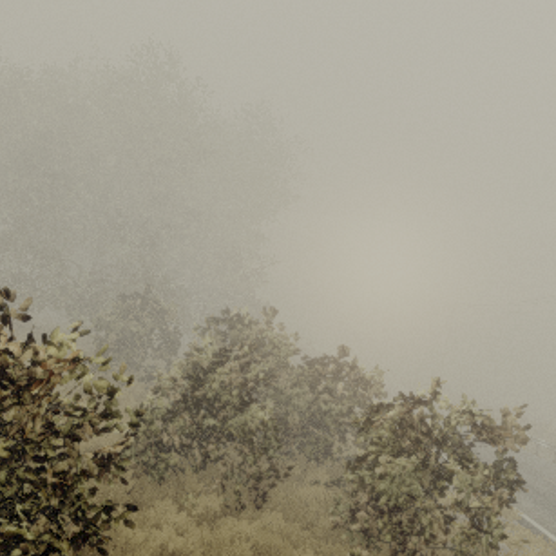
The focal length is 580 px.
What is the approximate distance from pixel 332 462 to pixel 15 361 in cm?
997

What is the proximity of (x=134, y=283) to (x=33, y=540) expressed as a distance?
26857mm

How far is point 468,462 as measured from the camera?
798 cm

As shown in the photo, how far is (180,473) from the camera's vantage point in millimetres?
10828

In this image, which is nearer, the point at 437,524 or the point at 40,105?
the point at 437,524

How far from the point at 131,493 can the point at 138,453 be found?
765mm

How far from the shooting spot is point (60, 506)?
4670 mm

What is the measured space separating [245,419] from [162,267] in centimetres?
2404

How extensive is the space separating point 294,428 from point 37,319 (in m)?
35.0

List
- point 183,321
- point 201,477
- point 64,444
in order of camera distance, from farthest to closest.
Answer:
1. point 183,321
2. point 201,477
3. point 64,444

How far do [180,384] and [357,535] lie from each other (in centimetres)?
387

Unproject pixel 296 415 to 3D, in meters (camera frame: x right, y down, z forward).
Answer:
(0.37, 3.02, 12.97)

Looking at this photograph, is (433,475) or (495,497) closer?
(495,497)

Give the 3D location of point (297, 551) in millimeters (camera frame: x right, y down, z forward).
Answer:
(267, 3920, 8528)

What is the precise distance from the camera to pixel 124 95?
32628 millimetres

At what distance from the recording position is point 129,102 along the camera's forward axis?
104 feet

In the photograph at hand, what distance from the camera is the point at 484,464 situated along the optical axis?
29.6ft

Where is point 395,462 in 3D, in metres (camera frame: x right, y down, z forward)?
(1.56, 2.46, 7.92)

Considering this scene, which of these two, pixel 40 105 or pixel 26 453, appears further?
pixel 40 105

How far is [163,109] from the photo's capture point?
32.6 meters

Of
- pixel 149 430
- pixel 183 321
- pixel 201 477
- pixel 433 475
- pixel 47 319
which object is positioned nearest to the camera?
pixel 433 475
